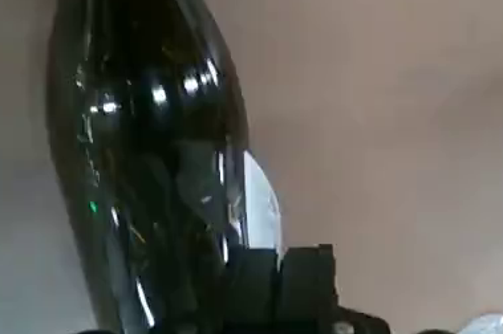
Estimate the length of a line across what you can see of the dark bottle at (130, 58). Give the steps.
Real span ≈ 7.2 cm
Edges: (48, 74), (223, 42)
Span in the image = √((223 − 48)² + (74 − 42)²) = 178 px
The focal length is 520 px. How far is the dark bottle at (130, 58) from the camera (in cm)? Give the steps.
Depth = focal length × real span / span in the image = 520 × 7.2 / 178 = 21.0 cm
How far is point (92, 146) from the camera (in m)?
0.204
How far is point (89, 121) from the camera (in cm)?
20.2
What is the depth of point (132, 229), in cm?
21.0
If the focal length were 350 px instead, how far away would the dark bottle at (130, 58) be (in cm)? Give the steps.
Depth = focal length × real span / span in the image = 350 × 7.2 / 178 = 14.2 cm
